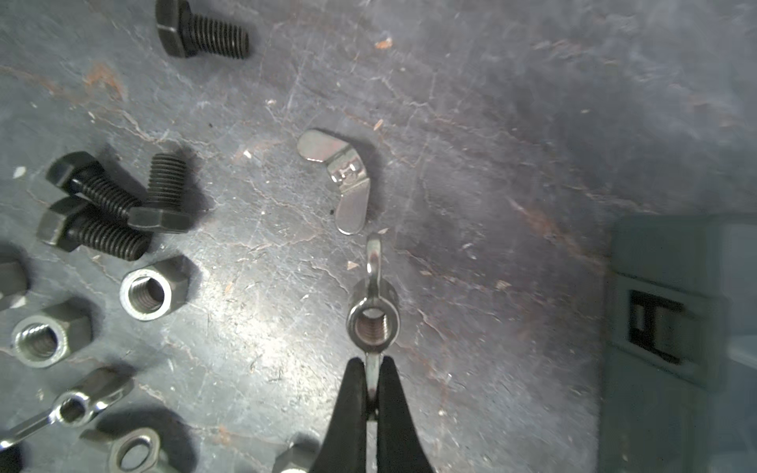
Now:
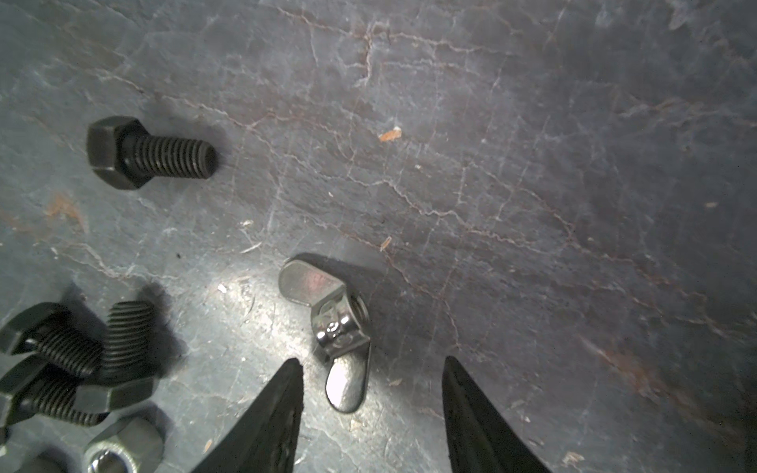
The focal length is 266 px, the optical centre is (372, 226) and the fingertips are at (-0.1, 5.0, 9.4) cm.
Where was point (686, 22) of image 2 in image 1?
out of view
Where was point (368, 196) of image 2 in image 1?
[367, 87]
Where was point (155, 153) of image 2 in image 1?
[207, 28]
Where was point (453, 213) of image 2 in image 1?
[426, 105]
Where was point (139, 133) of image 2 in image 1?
[191, 12]
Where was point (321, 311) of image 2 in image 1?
[334, 161]
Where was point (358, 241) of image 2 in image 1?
[358, 121]
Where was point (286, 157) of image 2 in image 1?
[304, 52]
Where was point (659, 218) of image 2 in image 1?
[555, 118]
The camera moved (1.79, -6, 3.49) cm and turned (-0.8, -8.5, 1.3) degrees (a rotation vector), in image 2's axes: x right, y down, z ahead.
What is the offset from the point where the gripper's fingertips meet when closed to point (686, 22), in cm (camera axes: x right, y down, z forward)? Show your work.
Match in image 1: out of view, so can't triangulate
Depth by eye ≈ 9.4 cm
Right of the camera ≈ 11.2 cm
Down from the camera ≈ -6.8 cm
Offset = (right, down, depth) - fingertips = (11.2, -6.8, 9.4) - (-0.1, 5.0, 9.4) = (11.3, -11.8, 0.0) cm
Between the fingers? no
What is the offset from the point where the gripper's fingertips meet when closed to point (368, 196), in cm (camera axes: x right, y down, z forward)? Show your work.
Match in image 1: (367, 87)
Lens distortion: small, but non-square pixels can throw off triangulation
Depth by eye ≈ 10.4 cm
Right of the camera = (x - centre x) · depth / focal length = (368 - 372) · 10.4 / 266 = -0.2 cm
Down from the camera = (y - centre y) · depth / focal length = (196 - 226) · 10.4 / 266 = -1.2 cm
Offset = (right, down, depth) - fingertips = (-0.2, -1.2, 10.4) - (-0.1, 5.0, 9.4) = (-0.1, -6.2, 1.0) cm
Between the fingers? no
